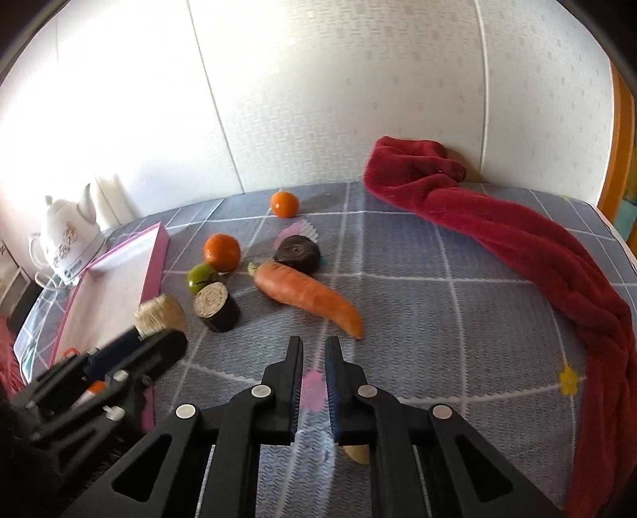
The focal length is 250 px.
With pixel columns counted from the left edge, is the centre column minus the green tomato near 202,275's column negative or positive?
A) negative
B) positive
B) positive
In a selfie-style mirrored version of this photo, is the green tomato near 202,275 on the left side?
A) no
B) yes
A) no
